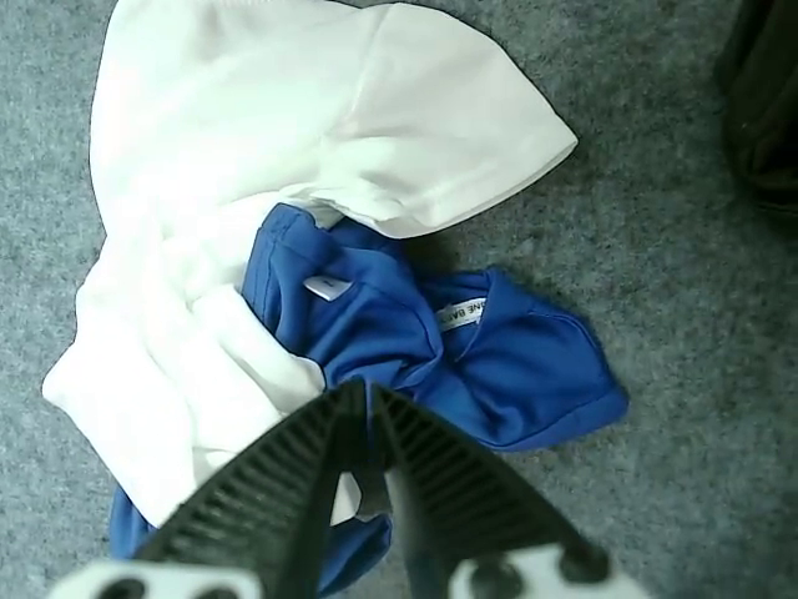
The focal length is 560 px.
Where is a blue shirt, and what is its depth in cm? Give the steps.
Position in the image: (412, 343)
Opposite edges: (248, 267), (627, 408)
Span in pixels = sqrt((627 - 248)^2 + (408 - 267)^2) = 404 px
Real span ≈ 17.0 cm
Distance from the camera = focal length * real span / span in pixels = 560 * 17.0 / 404 = 23.6 cm
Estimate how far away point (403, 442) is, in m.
0.11
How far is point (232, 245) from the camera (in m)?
0.23
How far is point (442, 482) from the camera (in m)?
0.10
